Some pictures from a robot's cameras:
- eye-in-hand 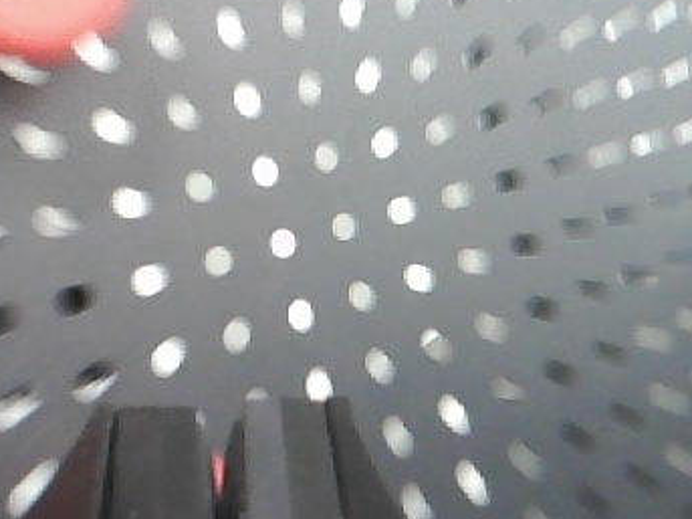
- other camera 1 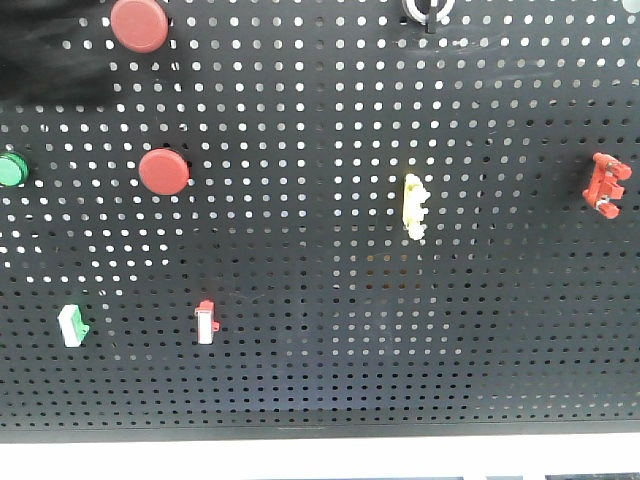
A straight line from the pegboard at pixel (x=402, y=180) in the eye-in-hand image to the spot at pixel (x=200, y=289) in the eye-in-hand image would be 55 mm long.
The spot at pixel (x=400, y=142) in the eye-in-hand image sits 228 mm from the camera.
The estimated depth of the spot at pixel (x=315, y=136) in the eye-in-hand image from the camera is 217 mm.
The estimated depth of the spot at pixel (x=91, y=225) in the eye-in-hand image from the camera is 192 mm.
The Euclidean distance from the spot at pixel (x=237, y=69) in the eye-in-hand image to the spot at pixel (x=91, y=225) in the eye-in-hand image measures 46 mm.
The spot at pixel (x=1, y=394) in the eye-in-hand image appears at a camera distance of 182 mm.
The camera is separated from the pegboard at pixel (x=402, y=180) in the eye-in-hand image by 228 mm.
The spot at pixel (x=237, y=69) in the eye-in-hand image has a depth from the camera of 208 mm.
